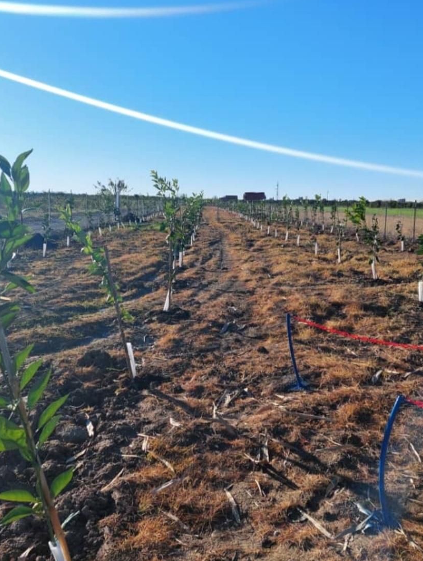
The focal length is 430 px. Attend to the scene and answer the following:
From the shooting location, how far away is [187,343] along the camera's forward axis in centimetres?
778

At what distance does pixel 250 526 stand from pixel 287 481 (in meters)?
0.64

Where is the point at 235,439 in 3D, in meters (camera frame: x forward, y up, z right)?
(4.49, -1.66, 0.25)

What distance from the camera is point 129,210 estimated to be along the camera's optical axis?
39.4 meters

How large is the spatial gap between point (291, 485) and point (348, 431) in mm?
1103

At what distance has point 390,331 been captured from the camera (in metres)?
7.84

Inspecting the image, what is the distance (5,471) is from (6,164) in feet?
10.3

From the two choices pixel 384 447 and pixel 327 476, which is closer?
pixel 384 447

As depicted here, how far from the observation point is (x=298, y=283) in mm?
12320

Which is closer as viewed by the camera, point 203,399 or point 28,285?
point 28,285

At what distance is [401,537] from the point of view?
3.03 meters

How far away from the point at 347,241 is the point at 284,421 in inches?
820

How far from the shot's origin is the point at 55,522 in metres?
2.19

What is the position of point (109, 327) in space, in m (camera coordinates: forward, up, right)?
(9.14, -0.98, -2.15)

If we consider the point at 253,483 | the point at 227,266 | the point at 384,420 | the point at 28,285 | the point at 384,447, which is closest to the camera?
the point at 28,285

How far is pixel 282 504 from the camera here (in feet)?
11.5

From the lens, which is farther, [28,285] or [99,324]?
[99,324]

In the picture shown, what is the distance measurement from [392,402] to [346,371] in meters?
0.93

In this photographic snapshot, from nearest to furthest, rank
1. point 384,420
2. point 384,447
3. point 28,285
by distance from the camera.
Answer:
point 28,285, point 384,447, point 384,420

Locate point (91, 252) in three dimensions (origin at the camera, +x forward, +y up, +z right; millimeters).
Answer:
(6443, 421, -1799)

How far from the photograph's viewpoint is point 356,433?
4483 millimetres

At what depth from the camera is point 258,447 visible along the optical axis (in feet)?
14.2

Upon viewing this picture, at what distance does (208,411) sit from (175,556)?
2.15 meters
